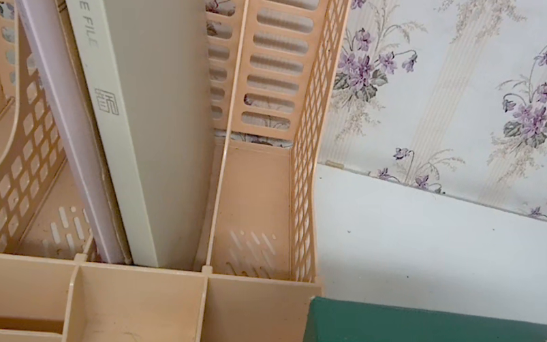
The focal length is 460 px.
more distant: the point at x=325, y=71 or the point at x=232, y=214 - The point at x=232, y=214.
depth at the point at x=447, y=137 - 584 millimeters.
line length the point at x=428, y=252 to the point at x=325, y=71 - 235 millimeters.
